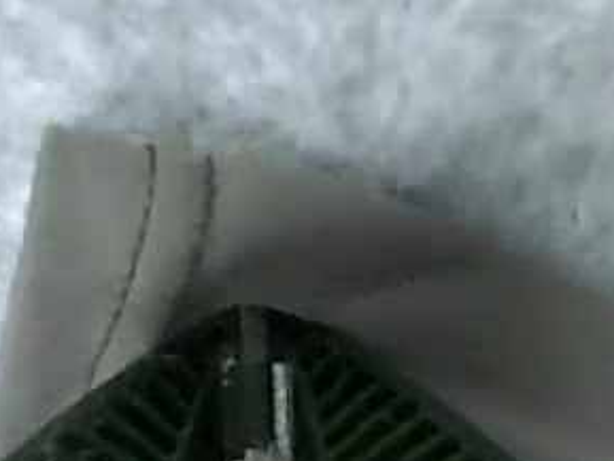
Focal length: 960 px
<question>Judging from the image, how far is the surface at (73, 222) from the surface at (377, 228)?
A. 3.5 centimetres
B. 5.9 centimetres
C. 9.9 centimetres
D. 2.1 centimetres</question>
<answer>A</answer>
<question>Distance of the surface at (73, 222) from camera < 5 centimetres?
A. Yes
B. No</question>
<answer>B</answer>
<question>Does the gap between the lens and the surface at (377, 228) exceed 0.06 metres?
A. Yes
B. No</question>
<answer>A</answer>
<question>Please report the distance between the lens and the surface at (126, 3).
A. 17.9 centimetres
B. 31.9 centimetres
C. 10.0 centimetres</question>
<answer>C</answer>
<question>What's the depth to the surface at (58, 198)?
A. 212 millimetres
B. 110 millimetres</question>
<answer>B</answer>
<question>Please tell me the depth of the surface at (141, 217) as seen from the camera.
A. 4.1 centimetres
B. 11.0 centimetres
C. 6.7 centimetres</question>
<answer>B</answer>
